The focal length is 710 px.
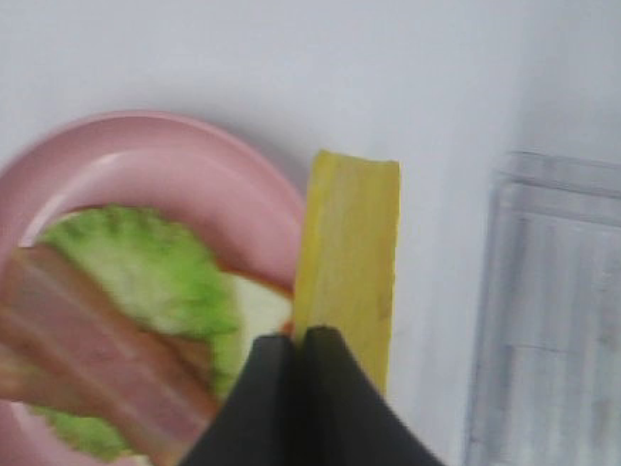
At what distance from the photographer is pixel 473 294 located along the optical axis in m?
0.323

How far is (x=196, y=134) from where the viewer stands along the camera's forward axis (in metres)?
0.325

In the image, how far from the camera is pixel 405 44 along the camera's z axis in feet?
1.099

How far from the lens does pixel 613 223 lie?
31.3cm

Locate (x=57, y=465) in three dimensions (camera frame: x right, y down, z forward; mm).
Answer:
(-122, 112, 347)

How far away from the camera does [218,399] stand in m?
0.313

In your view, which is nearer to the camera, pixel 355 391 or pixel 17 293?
pixel 355 391

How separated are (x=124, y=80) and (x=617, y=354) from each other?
10.44 inches

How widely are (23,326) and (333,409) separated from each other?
27.1 centimetres

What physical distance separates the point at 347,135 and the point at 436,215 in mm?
56

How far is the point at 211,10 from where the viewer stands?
0.354 m

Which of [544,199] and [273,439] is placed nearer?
[273,439]

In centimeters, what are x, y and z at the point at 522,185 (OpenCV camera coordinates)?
(9.4, -2.1, 32.2)

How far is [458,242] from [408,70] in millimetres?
84

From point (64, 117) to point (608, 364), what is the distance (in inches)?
11.23

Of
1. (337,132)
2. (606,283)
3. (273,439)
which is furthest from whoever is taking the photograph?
(337,132)

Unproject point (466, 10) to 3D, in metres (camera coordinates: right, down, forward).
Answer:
(0.073, -0.104, 0.331)

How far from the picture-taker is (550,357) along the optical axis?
314 mm

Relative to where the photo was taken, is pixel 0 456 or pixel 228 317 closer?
pixel 228 317

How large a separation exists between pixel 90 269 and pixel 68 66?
0.114 meters

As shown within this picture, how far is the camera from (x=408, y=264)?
1.078 ft

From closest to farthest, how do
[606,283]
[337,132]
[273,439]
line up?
1. [273,439]
2. [606,283]
3. [337,132]

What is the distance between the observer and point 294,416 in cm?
10.6
